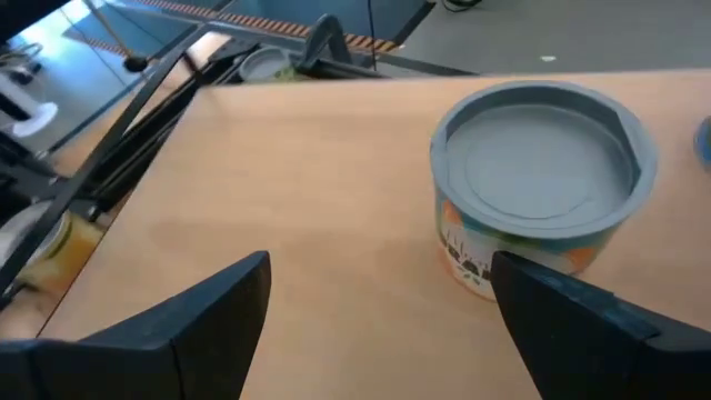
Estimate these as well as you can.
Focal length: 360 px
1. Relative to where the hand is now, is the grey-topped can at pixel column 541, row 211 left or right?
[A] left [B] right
B
